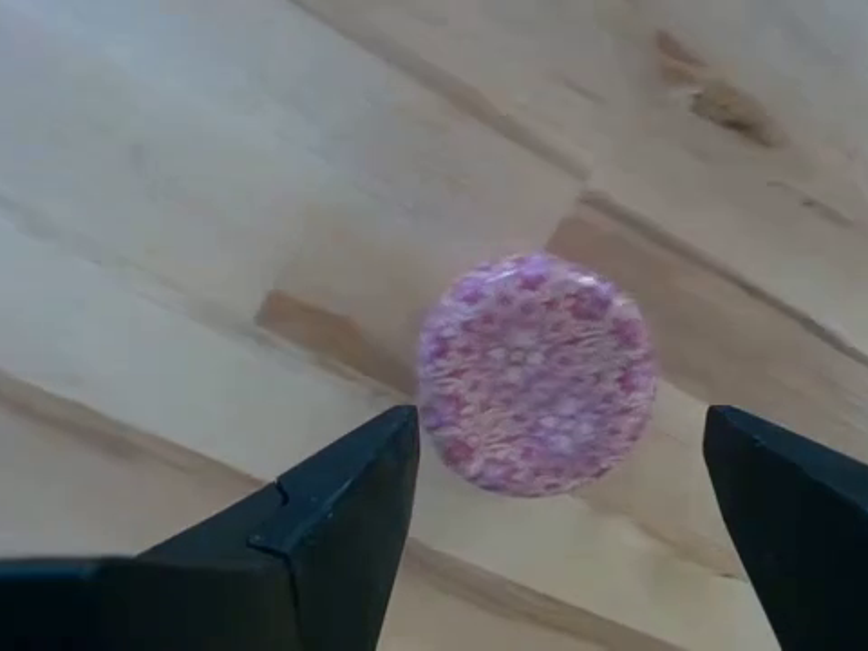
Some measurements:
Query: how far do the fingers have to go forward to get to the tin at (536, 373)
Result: 3.3 cm
